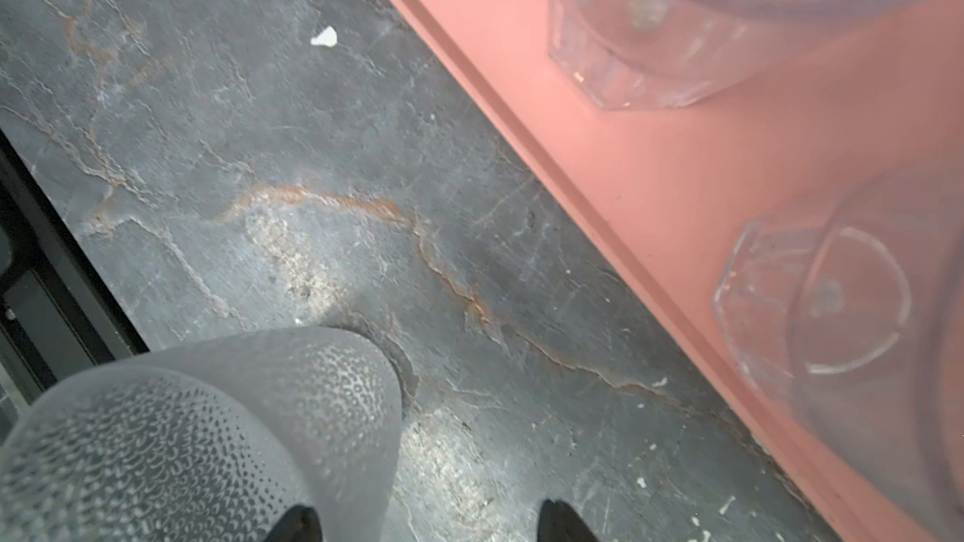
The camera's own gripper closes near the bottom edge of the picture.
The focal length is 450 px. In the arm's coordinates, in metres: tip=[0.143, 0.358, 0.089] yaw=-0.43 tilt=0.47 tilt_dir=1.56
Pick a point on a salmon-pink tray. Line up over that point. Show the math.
Salmon-pink tray: pixel (659, 180)
Spot straight below the gripper: (463, 399)
Offset right in the picture ≈ 0.067 m
Offset up in the picture ≈ 0.076 m
Picture right, in the arm's axes = (cos(yaw), sin(yaw)) = (cos(-0.43), sin(-0.43)) = (0.909, -0.417)
Picture up, in the arm's axes = (-sin(yaw), cos(yaw)) = (0.417, 0.909)
Move = offset right × picture right + offset up × picture up = 0.067 × (0.909, -0.417) + 0.076 × (0.417, 0.909) = (0.093, 0.041) m
Target = tip + move = (0.143, 0.358) + (0.093, 0.041) = (0.236, 0.399) m
Distance to move = √(0.093² + 0.041²) = 0.102 m
Lined up before the move (within 0.02 m)? 0.102 ≥ 0.02, so no
